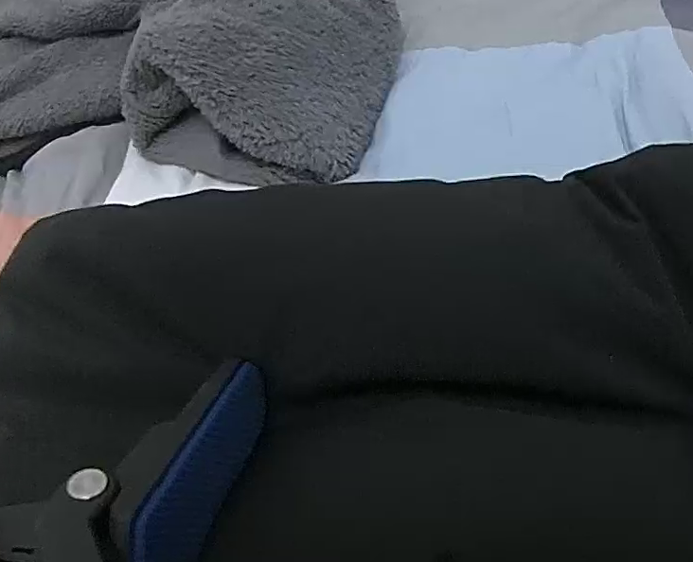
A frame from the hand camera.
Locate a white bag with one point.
I can't tell, because I don't see any white bag.
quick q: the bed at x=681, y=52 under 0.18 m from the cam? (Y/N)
N.
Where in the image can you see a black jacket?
x=587, y=298
